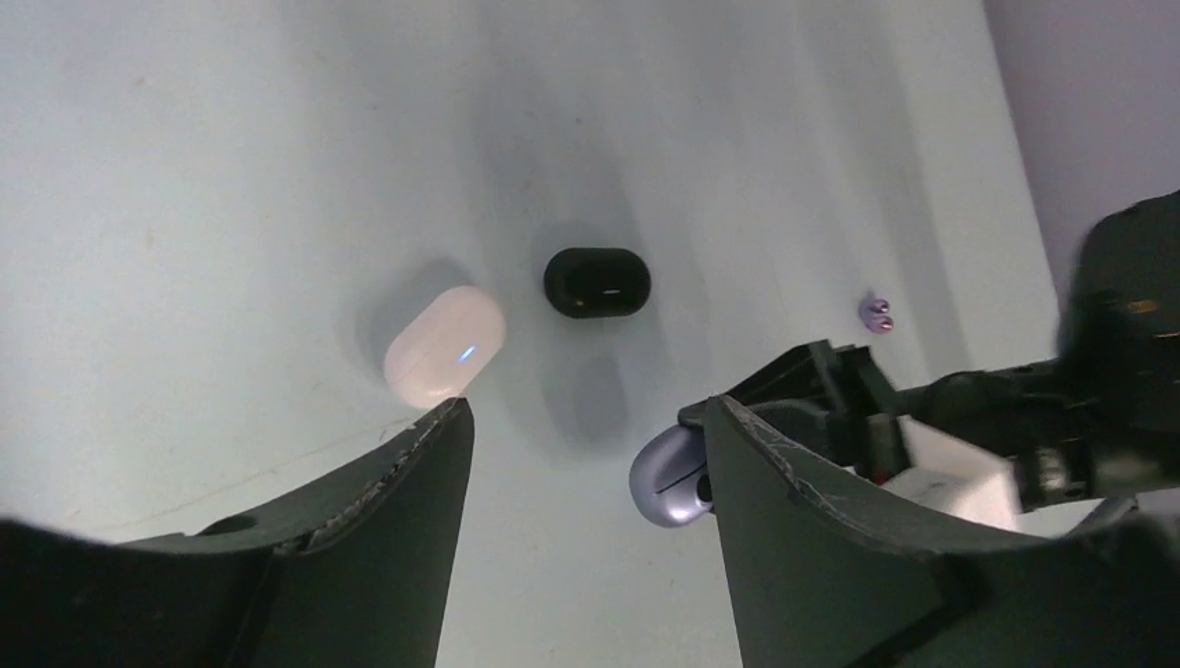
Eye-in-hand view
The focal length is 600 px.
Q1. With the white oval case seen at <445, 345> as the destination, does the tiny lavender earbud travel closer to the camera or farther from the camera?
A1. closer

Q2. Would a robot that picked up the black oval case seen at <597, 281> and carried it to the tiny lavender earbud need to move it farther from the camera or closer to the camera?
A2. farther

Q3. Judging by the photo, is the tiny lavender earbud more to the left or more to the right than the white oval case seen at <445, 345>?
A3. right

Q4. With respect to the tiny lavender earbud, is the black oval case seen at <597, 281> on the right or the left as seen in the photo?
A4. left

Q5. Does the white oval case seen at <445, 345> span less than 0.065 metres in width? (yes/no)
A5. yes

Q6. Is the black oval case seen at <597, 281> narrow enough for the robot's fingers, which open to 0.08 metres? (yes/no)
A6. yes

